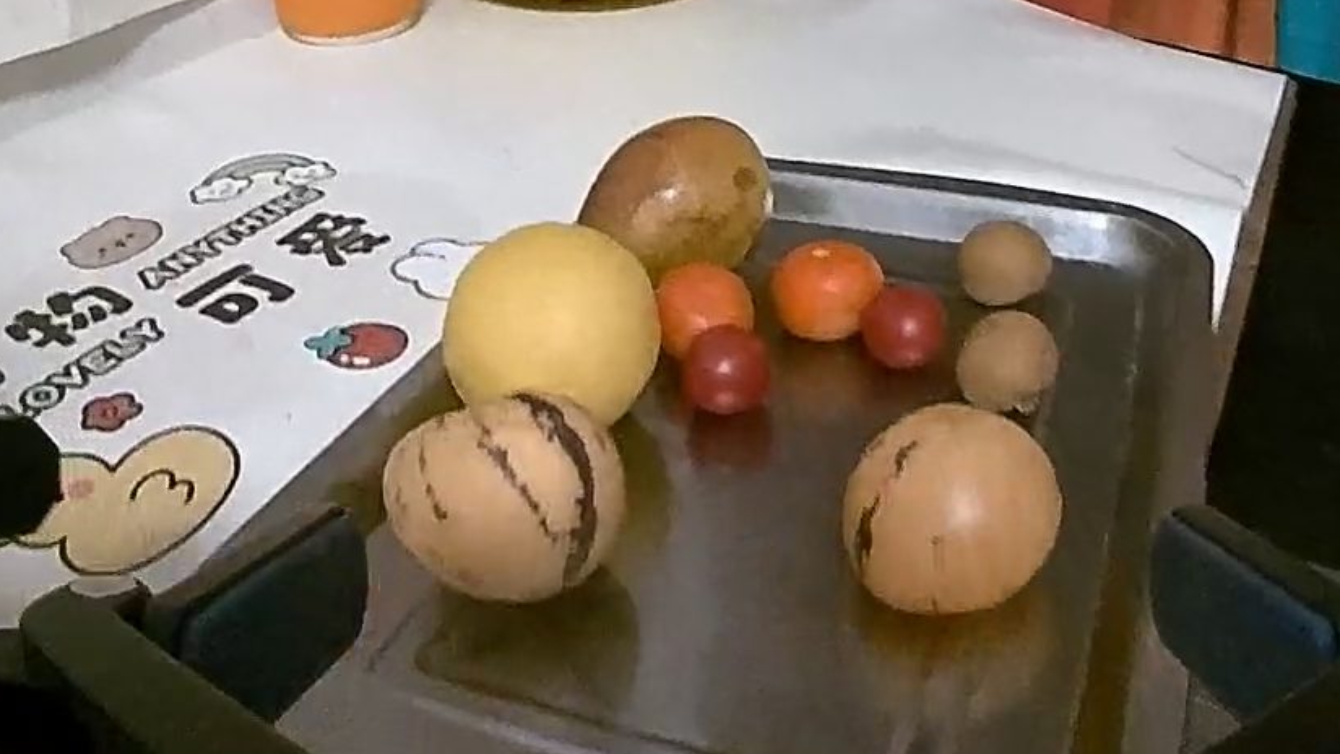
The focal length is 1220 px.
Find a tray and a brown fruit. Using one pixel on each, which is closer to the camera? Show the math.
Tray: pixel (721, 683), depth ~ 23.8 cm
Brown fruit: pixel (684, 192), depth ~ 35.9 cm
Depths: 23.8 < 35.9
Closer to the camera: tray
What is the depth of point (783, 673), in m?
0.241
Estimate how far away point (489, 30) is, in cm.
61.7
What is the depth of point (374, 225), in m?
0.420
